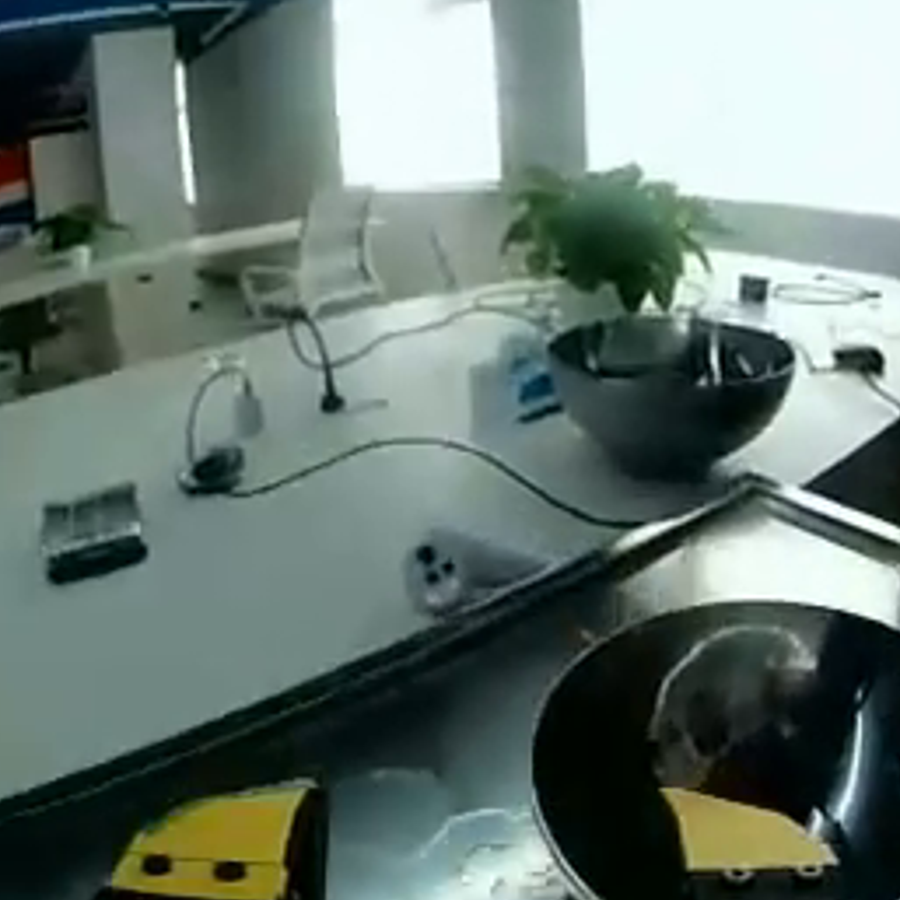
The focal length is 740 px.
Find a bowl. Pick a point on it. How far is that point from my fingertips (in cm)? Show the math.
Where the fingertips would meet: pixel (456, 754), depth: about 12.4 cm
Bowl: pixel (670, 393), depth: about 66.9 cm
Forward = object depth - fingertip depth = 66.9 - 12.4 = 54.5 cm
Right of the fingertips: about 18.7 cm
Down from the fingertips: about -12.0 cm
Total distance = sqrt(forward^2 + right^2 + down^2) = sqrt(54.5^2 + 18.7^2 + (-12.0)^2) = 58.9 cm
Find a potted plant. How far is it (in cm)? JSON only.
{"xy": [614, 236], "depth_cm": 113.4}
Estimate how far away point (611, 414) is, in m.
0.72
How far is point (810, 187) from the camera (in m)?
2.48
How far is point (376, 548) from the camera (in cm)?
67.1
